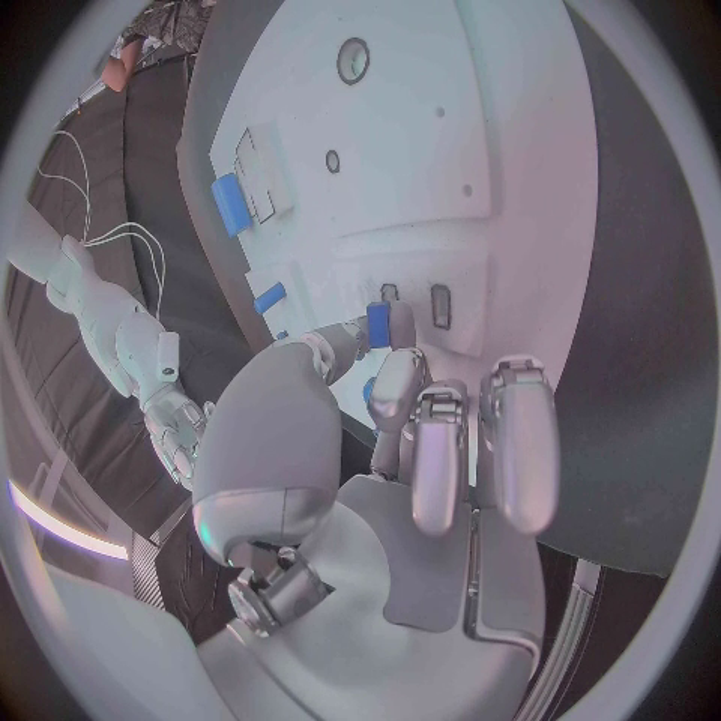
| straight-line distance point <248, 187> to the small blue peg at <379, 322> | 18.3 centimeters. |
| point <227, 356> distance from viewpoint | 98.7 centimeters. |
| range point <370, 286> to point <385, 289> | 1.5 centimeters. |
| lens-to-small blue peg at <379, 322> distance | 12.2 centimeters. |
| measured depth of point <248, 187> | 15.9 centimeters. |
